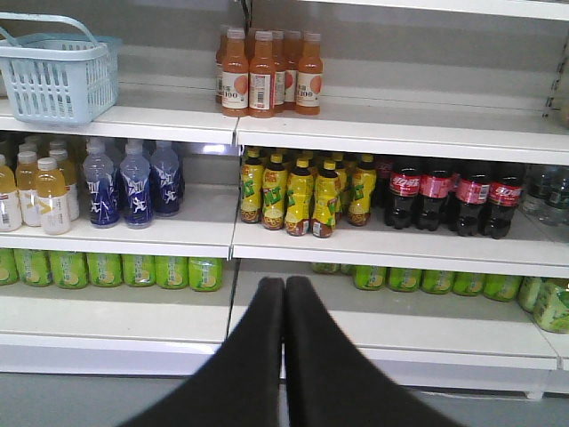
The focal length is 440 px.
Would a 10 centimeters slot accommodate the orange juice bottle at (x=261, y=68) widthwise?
yes
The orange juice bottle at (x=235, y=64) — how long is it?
19.7 centimeters
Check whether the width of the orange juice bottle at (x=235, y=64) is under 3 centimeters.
no
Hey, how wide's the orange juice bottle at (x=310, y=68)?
5.6 centimeters
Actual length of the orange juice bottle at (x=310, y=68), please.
19.6 centimeters
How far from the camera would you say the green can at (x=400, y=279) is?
135.5 centimeters
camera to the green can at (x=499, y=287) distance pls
134.0 centimeters
